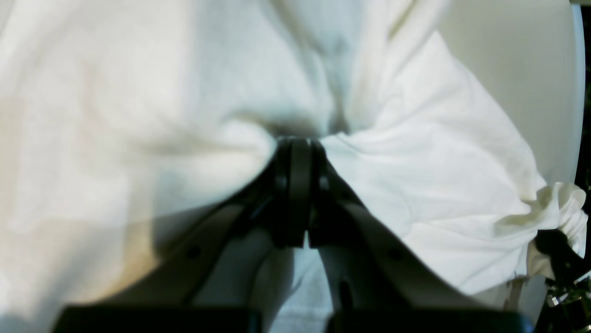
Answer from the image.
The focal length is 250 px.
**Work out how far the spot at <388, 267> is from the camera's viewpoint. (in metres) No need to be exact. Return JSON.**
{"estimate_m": 0.06}

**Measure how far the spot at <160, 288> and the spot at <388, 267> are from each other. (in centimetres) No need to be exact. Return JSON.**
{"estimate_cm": 5}

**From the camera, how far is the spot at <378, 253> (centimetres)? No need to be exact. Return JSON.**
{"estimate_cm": 6}

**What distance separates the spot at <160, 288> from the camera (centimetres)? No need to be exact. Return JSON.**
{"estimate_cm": 5}

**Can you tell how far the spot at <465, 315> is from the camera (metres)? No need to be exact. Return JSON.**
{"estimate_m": 0.04}

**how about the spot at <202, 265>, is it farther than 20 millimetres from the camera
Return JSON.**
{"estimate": true}

